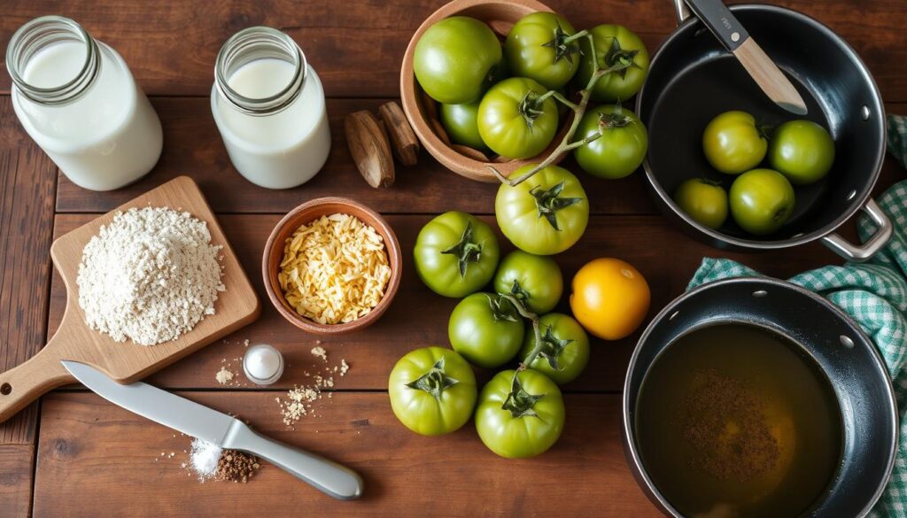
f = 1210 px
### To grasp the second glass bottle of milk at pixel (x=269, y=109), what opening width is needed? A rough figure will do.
9 cm.

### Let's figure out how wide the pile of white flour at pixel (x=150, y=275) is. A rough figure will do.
11 cm.

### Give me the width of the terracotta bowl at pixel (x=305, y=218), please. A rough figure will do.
11 cm.

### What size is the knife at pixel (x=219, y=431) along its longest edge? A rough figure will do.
25 cm.

